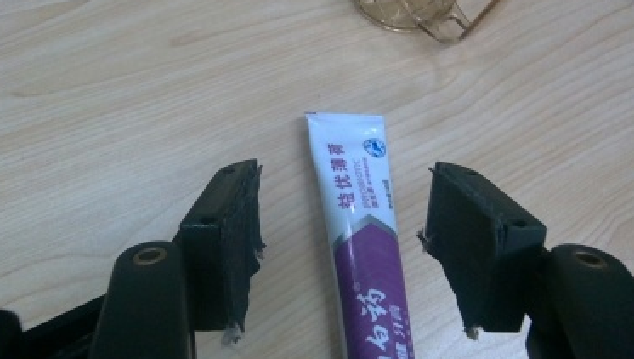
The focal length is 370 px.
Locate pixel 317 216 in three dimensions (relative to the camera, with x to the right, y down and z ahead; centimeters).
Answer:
(0.0, 2.0, 19.6)

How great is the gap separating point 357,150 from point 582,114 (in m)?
0.15

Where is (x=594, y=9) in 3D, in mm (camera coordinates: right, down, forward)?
(195, -120, 261)

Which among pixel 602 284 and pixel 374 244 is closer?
pixel 602 284

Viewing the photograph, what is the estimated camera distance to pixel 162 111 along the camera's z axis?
0.685 ft

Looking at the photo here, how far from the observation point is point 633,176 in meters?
0.22

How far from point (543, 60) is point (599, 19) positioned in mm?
61

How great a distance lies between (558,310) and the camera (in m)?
0.06

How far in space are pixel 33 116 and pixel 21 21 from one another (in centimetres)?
6.8

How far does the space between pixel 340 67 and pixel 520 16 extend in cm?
13.5

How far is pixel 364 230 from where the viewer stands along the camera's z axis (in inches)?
6.84

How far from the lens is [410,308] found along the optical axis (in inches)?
7.27

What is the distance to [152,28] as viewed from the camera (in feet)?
0.74

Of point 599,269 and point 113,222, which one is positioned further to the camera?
point 113,222

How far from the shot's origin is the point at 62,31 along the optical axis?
0.22 m

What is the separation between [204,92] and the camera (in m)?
0.21

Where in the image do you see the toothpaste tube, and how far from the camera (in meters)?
[359,247], 0.170 meters

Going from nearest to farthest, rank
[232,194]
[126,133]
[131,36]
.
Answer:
[232,194] → [126,133] → [131,36]
